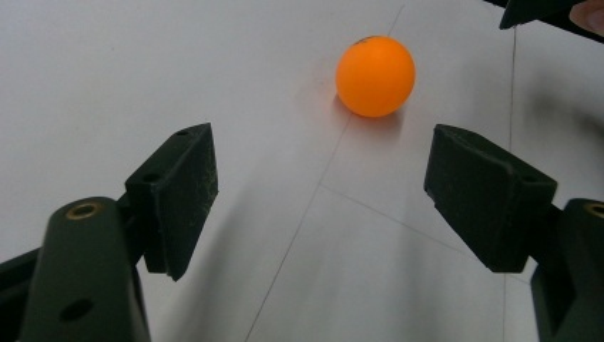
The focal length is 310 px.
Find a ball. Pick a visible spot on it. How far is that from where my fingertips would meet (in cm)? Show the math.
Where the fingertips would meet: pixel (315, 157), depth ≈ 10.8 cm
Ball: pixel (373, 74), depth ≈ 14.5 cm
Forward = object depth − fingertip depth = 14.5 − 10.8 = 3.7 cm
Right of the fingertips ≈ 2.9 cm
Down from the fingertips ≈ -4.1 cm
Straight-line distance = √(forward² + right² + down²) = √(3.7² + 2.9² + (-4.1)²) = 6.2 cm
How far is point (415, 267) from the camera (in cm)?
13.1
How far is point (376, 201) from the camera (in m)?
0.146
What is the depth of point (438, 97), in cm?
19.6
